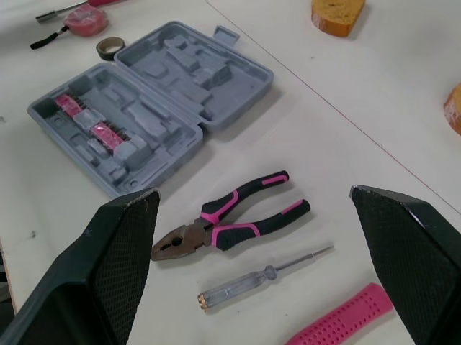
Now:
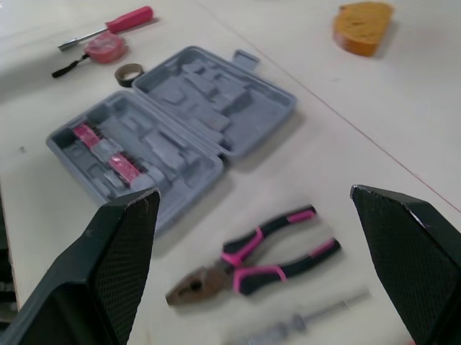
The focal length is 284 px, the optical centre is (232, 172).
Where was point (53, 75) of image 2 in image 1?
[32, 46]
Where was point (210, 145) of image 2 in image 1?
[191, 115]
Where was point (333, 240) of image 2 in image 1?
[304, 201]
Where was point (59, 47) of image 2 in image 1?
[37, 18]
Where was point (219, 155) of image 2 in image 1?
[199, 125]
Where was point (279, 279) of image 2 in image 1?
[253, 235]
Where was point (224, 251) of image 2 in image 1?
[203, 211]
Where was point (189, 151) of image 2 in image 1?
[170, 121]
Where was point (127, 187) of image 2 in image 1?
[111, 154]
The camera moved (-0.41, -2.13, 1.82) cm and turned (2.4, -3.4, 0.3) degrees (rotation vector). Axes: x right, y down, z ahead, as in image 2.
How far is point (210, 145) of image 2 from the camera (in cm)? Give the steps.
In image 1: (191, 115)
Lens distortion: small
Without the rotation = (191, 115) rotated by (-2.4, 3.4, -0.3) degrees = (208, 128)
Disparity in y = 128 - 145 = -17 px
Pixels from centre = 128 - 172 = -44 px
Depth = (focal length * move down - pixels from centre * move ahead) / disparity = (284 * (-2.13) - (-44) * 1.82) / (-17) = (-604.92 - (-80.08)) / (-17) = -524.84 / (-17) = 30.9 cm
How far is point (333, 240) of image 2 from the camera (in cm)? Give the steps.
In image 1: (304, 201)
Lens distortion: small
Without the rotation = (304, 201) rotated by (-2.4, 3.4, -0.3) degrees = (323, 213)
Disparity in y = 213 - 240 = -27 px
Pixels from centre = 213 - 172 = 41 px
Depth = (focal length * move down - pixels from centre * move ahead) / disparity = (284 * (-2.13) - 41 * 1.82) / (-27) = (-604.92 - 74.62) / (-27) = -679.54 / (-27) = 25.2 cm
